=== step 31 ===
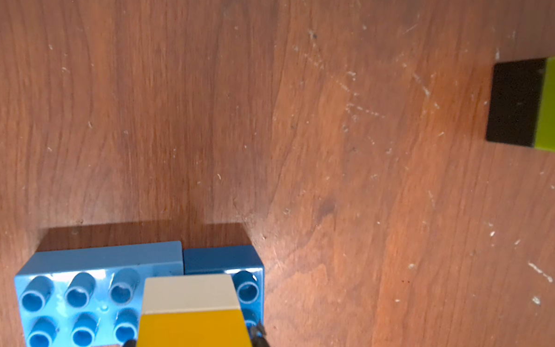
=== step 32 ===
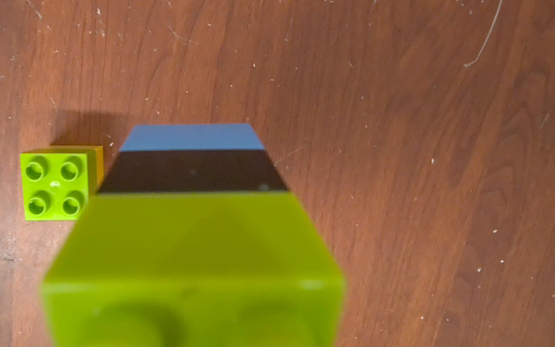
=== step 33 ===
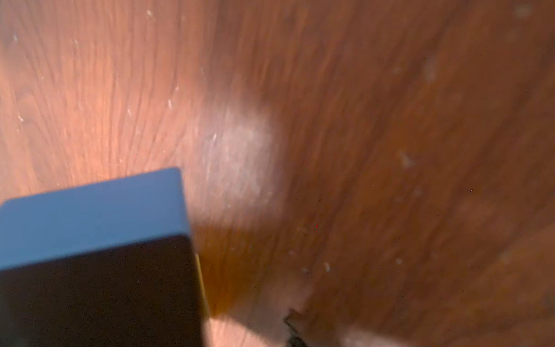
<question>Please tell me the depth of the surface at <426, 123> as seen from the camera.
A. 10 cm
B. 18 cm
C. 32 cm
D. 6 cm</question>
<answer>D. 6 cm</answer>
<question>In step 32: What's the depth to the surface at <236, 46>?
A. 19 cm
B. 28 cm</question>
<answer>A. 19 cm</answer>
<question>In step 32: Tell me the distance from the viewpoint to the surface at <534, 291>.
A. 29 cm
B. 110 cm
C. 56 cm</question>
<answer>A. 29 cm</answer>
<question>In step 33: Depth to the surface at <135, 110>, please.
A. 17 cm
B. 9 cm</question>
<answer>B. 9 cm</answer>
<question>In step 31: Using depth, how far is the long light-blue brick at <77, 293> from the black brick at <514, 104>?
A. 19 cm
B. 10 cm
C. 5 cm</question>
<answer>A. 19 cm</answer>
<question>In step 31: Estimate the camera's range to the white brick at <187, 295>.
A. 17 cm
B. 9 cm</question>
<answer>B. 9 cm</answer>
